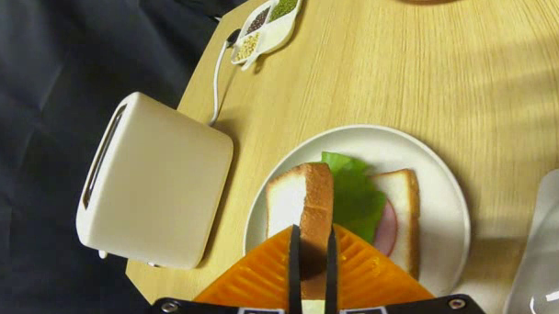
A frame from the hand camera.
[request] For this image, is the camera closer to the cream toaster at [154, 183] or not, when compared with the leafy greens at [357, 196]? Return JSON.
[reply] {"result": false}
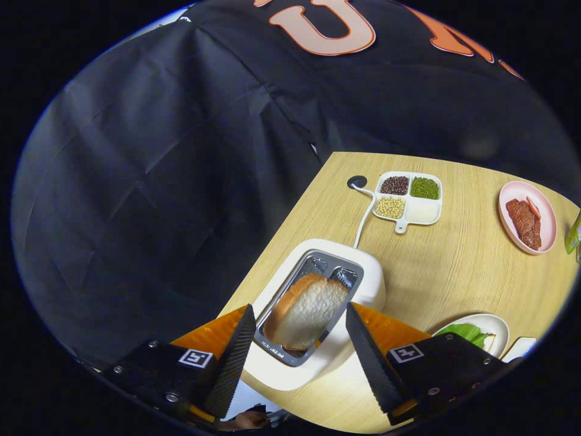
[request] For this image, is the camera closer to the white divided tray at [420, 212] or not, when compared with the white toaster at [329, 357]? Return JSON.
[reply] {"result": false}
